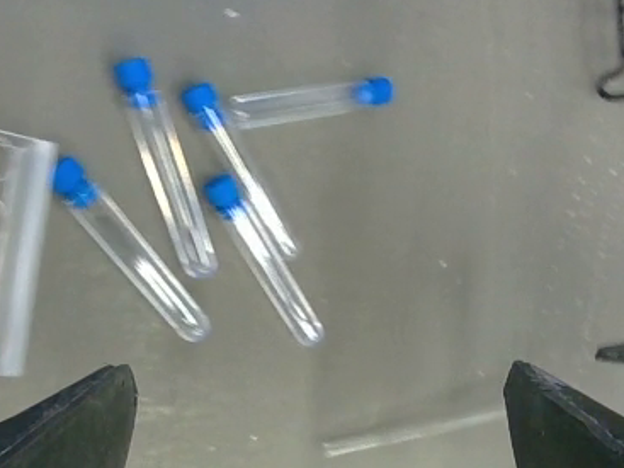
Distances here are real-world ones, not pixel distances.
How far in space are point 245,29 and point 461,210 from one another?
15.5 centimetres

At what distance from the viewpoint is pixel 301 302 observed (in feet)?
1.013

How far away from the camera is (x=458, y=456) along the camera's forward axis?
1.219 feet

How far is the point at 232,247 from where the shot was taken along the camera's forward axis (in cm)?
28.8

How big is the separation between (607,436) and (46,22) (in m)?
0.229

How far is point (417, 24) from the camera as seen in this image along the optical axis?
1.152ft

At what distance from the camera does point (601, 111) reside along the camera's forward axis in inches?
17.71

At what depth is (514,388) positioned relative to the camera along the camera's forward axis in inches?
5.57

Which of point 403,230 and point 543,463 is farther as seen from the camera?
point 403,230

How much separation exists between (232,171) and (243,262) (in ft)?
0.130

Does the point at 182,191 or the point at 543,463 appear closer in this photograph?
the point at 543,463

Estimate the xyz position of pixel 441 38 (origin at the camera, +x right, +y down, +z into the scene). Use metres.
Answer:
(0.068, -0.103, 0.361)

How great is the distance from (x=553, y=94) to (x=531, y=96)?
0.91 inches

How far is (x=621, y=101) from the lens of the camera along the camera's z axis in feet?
1.522

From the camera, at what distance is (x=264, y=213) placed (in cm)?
29.6

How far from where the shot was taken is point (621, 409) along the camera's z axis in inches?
18.70

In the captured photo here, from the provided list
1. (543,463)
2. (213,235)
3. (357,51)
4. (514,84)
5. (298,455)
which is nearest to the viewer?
(543,463)

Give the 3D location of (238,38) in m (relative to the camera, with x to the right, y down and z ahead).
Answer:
(-0.031, -0.082, 0.290)

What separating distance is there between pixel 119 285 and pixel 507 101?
0.823 ft

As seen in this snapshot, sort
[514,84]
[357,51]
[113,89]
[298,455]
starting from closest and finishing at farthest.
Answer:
[113,89] < [298,455] < [357,51] < [514,84]

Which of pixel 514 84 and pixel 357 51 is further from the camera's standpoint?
pixel 514 84

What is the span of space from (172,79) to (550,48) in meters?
0.253

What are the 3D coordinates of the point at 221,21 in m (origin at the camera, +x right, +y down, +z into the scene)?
(-0.038, -0.088, 0.286)
